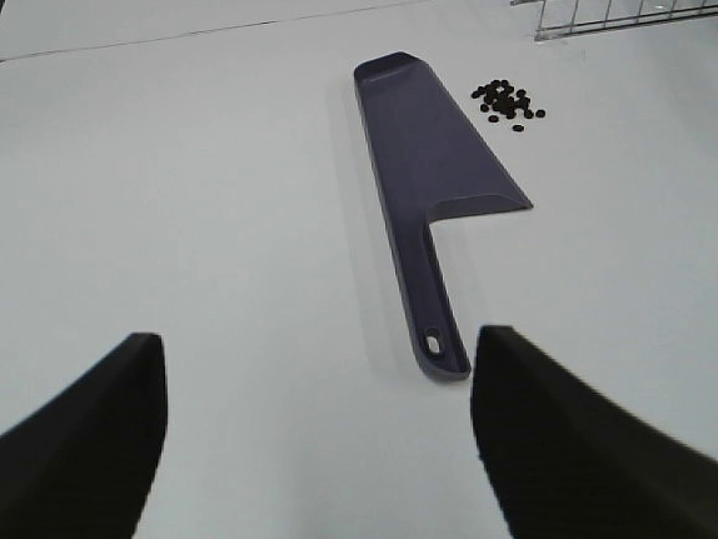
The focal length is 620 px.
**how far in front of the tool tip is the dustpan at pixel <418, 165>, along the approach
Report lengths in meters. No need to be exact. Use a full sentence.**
For the fingertips to be even with the dustpan at pixel <418, 165>, the arm must advance 0.40 m.

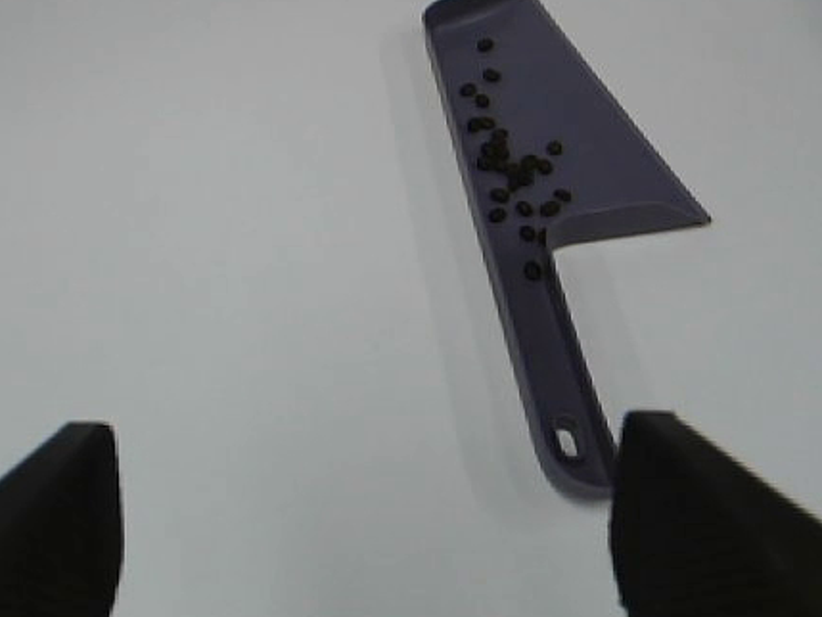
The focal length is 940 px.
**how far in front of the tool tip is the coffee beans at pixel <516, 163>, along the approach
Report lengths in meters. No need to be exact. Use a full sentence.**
For the fingertips to be even with the coffee beans at pixel <516, 163>, the arm must advance 0.39 m.

